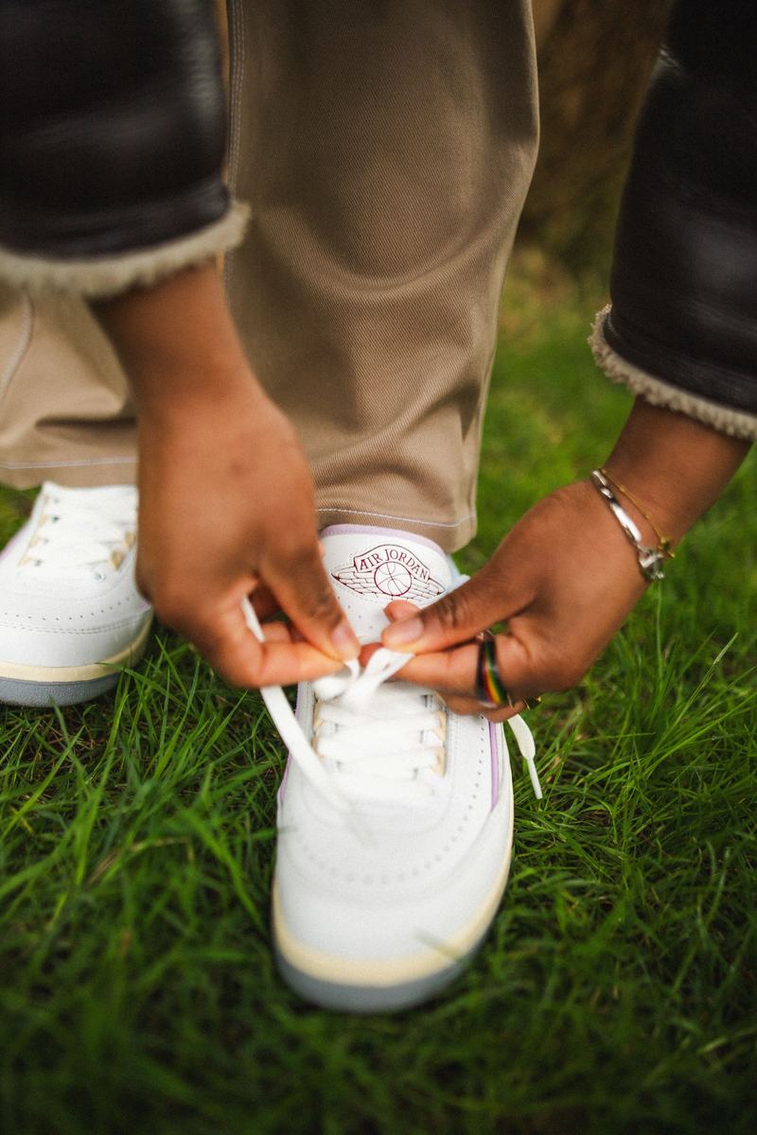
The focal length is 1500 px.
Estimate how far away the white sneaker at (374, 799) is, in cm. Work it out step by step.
Edge pixels: (377, 526), (396, 1011)
Real span across the line of sight ≈ 18.9 cm
Span in pixels = √((396 − 377)² + (1011 − 526)²) = 485 px
Distance from the camera = focal length × real span / span in pixels = 1500 × 18.9 / 485 = 58.5 cm
